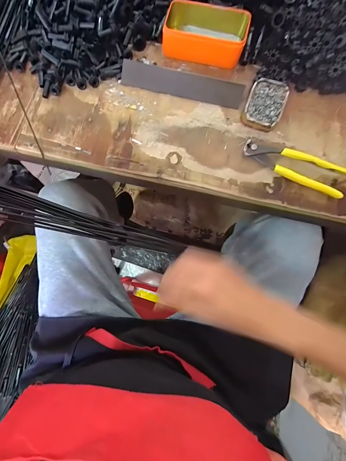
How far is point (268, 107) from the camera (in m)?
0.401
